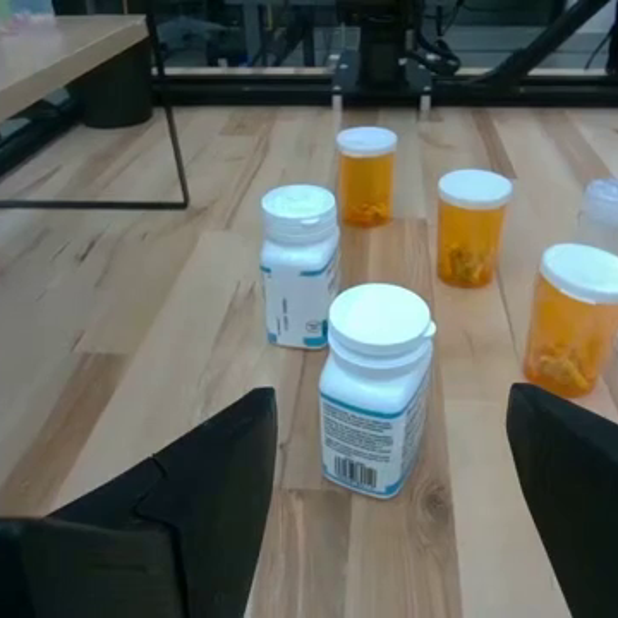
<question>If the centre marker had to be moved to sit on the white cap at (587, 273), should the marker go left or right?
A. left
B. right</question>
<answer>B. right</answer>
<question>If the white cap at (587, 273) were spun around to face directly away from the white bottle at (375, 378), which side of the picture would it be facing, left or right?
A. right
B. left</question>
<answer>A. right</answer>
